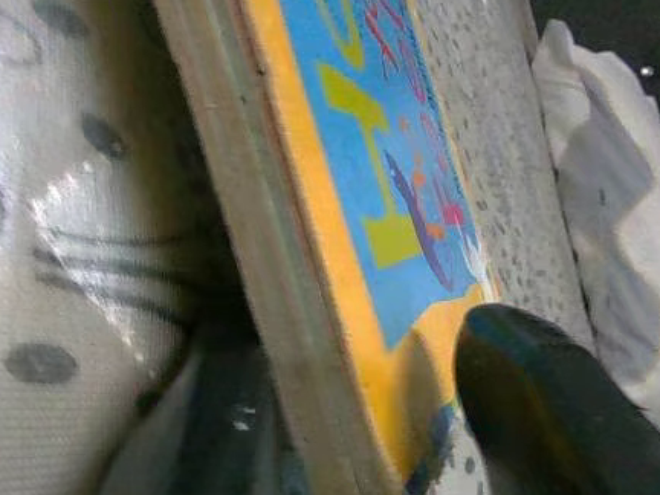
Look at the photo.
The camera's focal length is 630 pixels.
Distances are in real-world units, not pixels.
Between the spot at (x=323, y=471) and the spot at (x=164, y=223), the distance is 43 mm.
The spot at (x=277, y=150) has a depth from the camera of 81 mm.
The actual distance between the spot at (x=243, y=430) and the spot at (x=184, y=350) is close to 25 mm.
Straight-line distance, the spot at (x=101, y=284) to the spot at (x=277, y=150): 28 mm.
